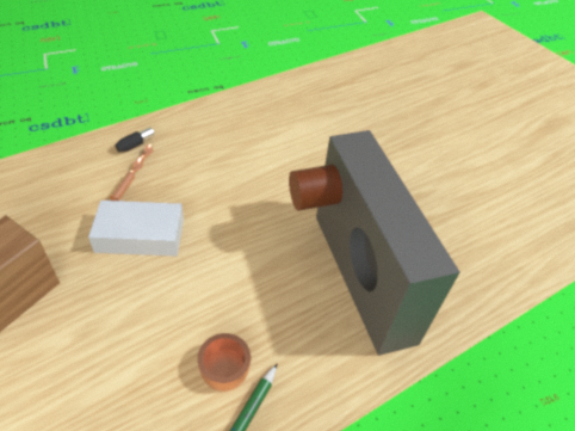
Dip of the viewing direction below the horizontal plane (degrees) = 48
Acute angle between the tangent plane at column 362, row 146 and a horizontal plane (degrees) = 0
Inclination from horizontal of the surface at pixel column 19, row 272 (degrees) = 90
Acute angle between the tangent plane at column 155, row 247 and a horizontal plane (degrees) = 90
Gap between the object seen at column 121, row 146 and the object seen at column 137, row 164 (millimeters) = 7
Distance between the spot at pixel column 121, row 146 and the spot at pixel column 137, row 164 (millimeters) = 25
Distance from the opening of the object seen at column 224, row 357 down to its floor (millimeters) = 13
